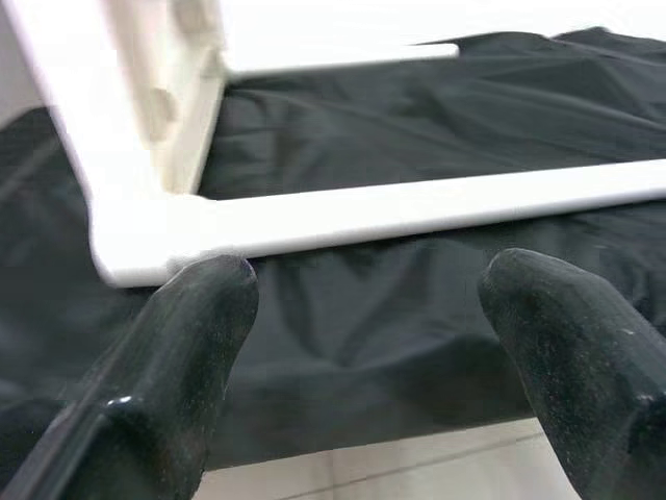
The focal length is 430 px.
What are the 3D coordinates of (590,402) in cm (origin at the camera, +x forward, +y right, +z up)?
(6.5, 3.8, -2.4)

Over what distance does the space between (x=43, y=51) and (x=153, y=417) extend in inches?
7.23

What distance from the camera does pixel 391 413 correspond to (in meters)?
0.21

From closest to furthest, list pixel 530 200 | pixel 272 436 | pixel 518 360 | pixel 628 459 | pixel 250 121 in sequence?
pixel 628 459, pixel 518 360, pixel 272 436, pixel 530 200, pixel 250 121

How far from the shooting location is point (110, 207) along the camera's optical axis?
0.21 meters

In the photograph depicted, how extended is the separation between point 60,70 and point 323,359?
173 mm

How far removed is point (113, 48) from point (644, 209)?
0.33 metres

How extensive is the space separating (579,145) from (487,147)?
0.254 ft

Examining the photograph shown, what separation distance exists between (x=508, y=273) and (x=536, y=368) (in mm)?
21

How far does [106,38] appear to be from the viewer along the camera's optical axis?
0.18 m

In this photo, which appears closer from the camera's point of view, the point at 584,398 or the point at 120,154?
the point at 584,398

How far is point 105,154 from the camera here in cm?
20.4

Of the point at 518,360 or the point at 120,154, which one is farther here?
the point at 120,154

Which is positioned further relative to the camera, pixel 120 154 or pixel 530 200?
pixel 530 200

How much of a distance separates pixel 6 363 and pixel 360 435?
17.9 centimetres

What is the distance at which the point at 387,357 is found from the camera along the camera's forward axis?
0.21 metres

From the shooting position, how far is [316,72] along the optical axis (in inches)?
24.51

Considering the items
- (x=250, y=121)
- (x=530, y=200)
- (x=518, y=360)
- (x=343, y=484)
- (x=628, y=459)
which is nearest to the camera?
(x=628, y=459)

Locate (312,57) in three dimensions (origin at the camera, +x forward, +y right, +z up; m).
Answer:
(0.635, -0.038, 0.282)

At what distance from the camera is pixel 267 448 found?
203 mm

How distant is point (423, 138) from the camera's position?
1.316 feet

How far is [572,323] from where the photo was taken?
69mm

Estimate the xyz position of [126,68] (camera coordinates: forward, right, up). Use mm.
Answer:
(193, -97, 81)
